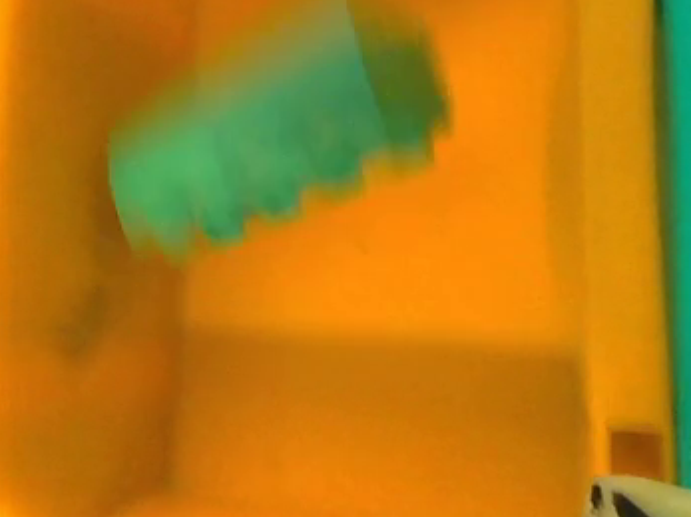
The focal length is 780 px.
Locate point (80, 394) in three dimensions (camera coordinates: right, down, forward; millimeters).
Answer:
(-56, 29, 161)

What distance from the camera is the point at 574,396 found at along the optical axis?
18.1 centimetres

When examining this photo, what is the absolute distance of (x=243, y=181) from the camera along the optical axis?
15.6 centimetres

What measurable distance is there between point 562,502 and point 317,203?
0.09 meters

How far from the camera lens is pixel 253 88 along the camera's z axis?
15.4 centimetres

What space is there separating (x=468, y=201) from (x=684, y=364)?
0.09 metres

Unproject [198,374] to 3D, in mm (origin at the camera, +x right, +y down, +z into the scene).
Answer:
(-39, 30, 203)

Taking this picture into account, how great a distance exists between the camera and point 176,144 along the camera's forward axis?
159mm

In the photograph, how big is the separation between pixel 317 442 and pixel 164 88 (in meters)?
0.10

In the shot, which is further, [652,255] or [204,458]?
[204,458]

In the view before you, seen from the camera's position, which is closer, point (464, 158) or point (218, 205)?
point (218, 205)

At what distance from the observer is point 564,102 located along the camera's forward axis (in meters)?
0.18

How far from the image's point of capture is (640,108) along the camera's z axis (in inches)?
4.48

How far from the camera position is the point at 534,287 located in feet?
0.60

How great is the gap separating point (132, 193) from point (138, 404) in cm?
5.3

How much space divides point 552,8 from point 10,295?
0.442 ft

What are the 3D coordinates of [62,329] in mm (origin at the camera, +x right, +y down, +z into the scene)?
(-57, 14, 154)

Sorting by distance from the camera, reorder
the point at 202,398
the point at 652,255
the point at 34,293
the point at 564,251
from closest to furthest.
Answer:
1. the point at 652,255
2. the point at 34,293
3. the point at 564,251
4. the point at 202,398

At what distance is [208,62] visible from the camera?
0.21 meters

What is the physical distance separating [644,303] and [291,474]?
0.11 m

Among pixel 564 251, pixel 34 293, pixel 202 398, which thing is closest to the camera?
pixel 34 293

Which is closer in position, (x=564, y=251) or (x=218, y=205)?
(x=218, y=205)

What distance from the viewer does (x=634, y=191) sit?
113 millimetres
